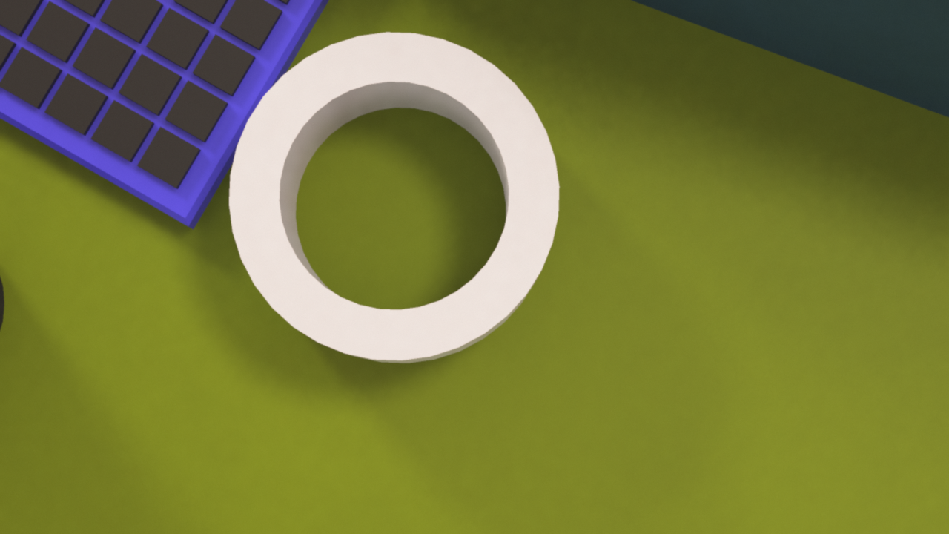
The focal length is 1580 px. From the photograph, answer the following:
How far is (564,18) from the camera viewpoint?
1.885 ft

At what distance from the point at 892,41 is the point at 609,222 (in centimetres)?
11.9

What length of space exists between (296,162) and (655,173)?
0.425ft

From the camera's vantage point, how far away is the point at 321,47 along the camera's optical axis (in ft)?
1.88

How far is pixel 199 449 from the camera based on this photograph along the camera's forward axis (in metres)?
0.56

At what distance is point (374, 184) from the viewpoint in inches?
22.43

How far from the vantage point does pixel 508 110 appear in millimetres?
523

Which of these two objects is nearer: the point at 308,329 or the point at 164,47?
the point at 308,329

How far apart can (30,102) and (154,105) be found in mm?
44

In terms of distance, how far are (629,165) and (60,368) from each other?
0.712 ft

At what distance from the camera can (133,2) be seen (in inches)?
21.96

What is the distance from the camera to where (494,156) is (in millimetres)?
553

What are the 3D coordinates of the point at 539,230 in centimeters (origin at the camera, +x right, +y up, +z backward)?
(2.1, 1.2, -52.0)

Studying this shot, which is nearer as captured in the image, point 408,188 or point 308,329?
point 308,329

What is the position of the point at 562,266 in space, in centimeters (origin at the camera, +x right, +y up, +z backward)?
(3.2, 0.0, -56.7)

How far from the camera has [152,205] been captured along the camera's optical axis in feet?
1.83

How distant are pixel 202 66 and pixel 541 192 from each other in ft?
0.43

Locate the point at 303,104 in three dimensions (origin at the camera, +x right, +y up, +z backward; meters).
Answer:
(-0.057, 0.054, -0.524)

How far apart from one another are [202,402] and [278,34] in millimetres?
134

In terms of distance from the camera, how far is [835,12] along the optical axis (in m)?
0.50

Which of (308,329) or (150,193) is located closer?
(308,329)
